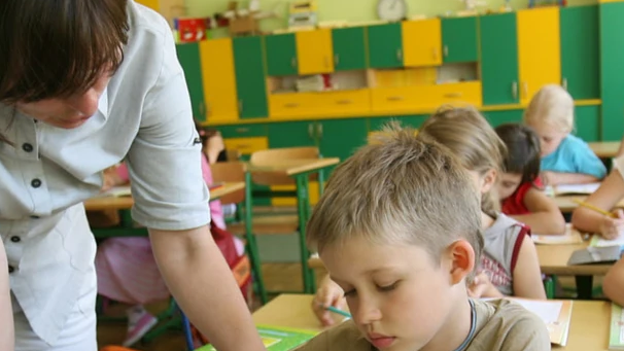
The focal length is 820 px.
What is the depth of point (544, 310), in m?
1.950
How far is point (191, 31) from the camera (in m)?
7.863
